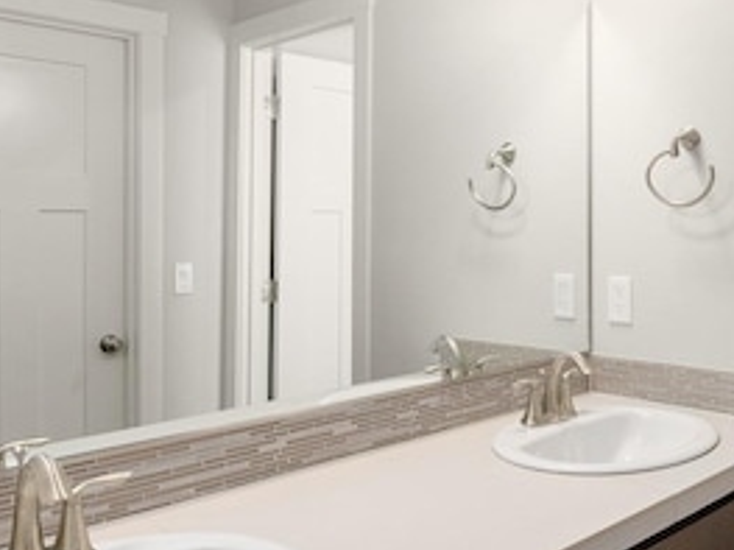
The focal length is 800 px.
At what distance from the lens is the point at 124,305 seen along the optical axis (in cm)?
139

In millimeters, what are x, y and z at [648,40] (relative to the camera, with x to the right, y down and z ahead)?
(678, -566, 1813)

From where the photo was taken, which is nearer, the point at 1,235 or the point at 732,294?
the point at 1,235

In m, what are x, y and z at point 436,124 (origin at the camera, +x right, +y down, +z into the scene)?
(0.17, -0.34, 1.81)

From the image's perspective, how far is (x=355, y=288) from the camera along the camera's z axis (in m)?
1.70

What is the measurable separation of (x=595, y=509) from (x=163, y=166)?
0.89m

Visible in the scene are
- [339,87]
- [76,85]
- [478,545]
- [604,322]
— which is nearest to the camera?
[478,545]

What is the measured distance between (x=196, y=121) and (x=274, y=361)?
448 mm

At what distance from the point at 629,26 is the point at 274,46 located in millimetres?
884

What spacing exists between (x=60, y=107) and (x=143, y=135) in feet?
0.42

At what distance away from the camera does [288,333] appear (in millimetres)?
1590

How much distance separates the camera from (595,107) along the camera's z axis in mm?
1949

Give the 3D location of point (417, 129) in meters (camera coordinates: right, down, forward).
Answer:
(0.12, -0.32, 1.78)

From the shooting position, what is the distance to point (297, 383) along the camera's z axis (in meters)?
1.58

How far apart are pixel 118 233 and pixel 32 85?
0.25m

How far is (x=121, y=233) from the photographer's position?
4.55 feet

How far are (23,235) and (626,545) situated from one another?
99 centimetres

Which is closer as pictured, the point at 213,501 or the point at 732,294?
the point at 213,501

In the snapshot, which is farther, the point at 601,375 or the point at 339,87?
the point at 601,375

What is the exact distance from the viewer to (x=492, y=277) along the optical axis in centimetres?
187

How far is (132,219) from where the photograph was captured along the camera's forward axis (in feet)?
4.58

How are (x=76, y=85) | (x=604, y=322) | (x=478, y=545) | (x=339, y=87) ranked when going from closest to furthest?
(x=478, y=545) < (x=76, y=85) < (x=339, y=87) < (x=604, y=322)

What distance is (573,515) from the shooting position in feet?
3.93
